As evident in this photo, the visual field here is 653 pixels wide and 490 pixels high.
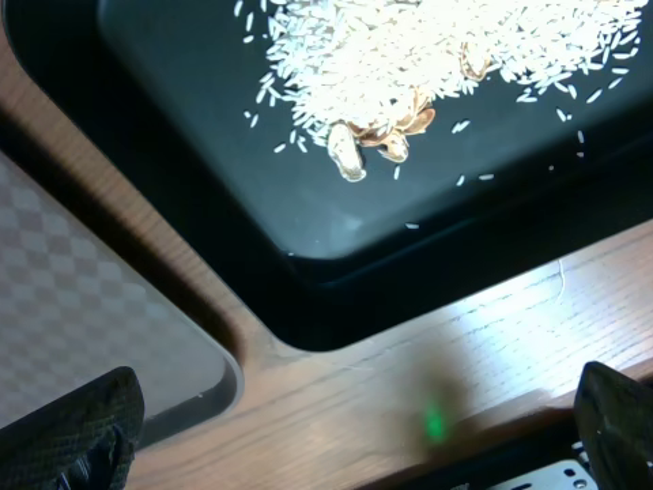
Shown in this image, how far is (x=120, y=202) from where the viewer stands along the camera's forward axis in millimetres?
225

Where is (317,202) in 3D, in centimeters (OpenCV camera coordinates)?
(-0.4, -2.1, 21.6)

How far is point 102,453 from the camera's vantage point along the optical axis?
0.087 metres

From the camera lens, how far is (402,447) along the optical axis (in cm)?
33.2

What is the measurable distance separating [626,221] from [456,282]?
7.2cm

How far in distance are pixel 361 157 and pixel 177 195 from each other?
8.1 centimetres

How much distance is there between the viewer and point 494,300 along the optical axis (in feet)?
0.809

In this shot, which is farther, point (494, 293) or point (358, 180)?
point (494, 293)

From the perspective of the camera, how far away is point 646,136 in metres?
0.187

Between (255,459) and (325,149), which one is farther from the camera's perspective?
(255,459)

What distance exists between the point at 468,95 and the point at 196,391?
0.828 ft

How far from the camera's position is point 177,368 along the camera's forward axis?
0.958 ft

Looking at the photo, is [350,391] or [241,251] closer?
[241,251]

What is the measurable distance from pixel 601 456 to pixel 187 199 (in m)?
0.170

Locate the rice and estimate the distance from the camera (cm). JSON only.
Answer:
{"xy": [464, 55], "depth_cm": 17.2}

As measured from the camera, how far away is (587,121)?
18.5 centimetres

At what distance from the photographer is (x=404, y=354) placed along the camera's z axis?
27.5cm

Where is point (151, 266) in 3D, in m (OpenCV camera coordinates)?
(-0.096, 0.012, 0.248)
